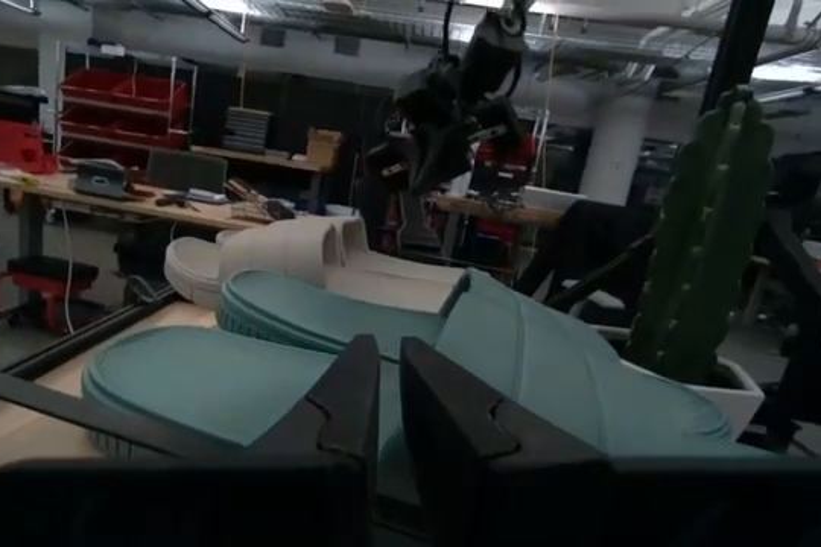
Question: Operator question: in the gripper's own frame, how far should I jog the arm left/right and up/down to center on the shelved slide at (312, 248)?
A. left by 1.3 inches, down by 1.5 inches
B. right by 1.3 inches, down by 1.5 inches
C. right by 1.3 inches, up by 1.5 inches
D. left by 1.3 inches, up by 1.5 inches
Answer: A

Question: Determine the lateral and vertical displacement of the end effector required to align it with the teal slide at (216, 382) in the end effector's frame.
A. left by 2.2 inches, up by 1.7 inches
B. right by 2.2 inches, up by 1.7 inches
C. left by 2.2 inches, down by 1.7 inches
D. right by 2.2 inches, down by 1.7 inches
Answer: C

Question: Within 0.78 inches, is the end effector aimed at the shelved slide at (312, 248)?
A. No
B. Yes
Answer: A

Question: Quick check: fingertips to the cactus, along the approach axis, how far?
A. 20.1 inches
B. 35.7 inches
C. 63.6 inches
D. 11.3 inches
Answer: D

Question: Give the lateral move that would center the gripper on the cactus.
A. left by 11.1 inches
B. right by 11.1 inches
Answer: B

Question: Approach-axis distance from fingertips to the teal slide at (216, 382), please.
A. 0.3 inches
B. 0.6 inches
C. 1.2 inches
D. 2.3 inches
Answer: D

